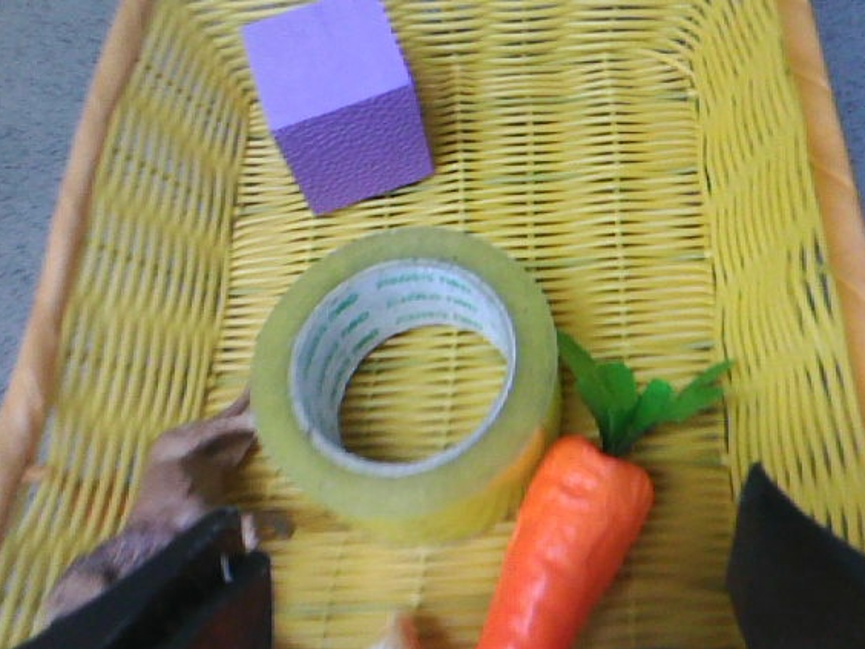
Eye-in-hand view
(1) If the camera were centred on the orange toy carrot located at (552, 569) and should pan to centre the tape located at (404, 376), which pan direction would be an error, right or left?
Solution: right
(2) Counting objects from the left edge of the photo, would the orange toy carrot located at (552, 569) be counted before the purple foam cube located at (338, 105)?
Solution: no
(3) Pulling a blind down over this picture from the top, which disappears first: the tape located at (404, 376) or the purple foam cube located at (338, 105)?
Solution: the purple foam cube
